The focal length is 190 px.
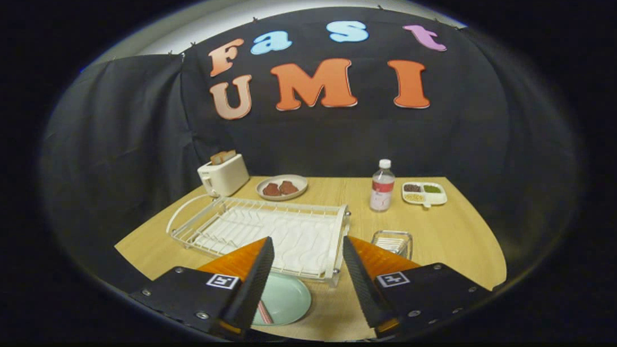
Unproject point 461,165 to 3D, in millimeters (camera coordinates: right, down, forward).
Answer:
(664, -46, 604)

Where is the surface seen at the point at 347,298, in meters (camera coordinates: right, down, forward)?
(0.073, 0.258, 0.256)

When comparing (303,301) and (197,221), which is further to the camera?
(197,221)

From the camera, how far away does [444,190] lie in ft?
1.730

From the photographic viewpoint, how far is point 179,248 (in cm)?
40.4

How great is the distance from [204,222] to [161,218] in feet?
0.855

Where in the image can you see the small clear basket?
[392, 243]

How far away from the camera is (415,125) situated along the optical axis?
622 millimetres

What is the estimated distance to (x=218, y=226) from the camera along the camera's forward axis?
49.2 centimetres

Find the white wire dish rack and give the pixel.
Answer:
(269, 231)

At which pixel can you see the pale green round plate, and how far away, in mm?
(288, 299), 254 mm

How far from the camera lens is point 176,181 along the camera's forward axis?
925 millimetres

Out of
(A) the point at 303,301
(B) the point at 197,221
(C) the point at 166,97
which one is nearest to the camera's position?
(A) the point at 303,301

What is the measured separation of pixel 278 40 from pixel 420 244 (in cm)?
96.6

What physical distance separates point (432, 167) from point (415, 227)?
15.93 inches

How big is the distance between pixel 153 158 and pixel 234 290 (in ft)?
3.649

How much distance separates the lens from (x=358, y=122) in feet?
2.250

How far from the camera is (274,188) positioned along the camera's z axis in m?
0.688

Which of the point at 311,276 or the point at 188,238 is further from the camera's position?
the point at 188,238

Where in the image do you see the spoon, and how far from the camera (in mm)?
[264, 312], 224 mm

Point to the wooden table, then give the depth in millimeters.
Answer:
(444, 237), 340 millimeters

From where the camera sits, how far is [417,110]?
23.52 inches
